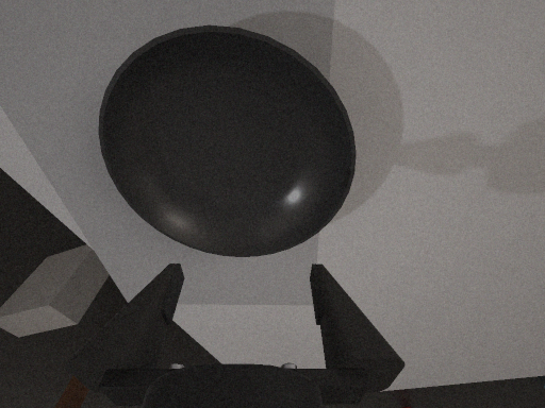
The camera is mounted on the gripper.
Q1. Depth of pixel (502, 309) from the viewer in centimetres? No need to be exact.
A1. Maybe 37 cm.

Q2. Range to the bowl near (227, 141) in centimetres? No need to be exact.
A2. The bowl near (227, 141) sits about 23 cm away.

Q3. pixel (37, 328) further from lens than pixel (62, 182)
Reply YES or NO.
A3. YES

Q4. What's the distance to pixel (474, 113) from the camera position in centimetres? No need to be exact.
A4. 21 cm.

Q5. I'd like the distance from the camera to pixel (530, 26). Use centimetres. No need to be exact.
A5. Maybe 18 cm.

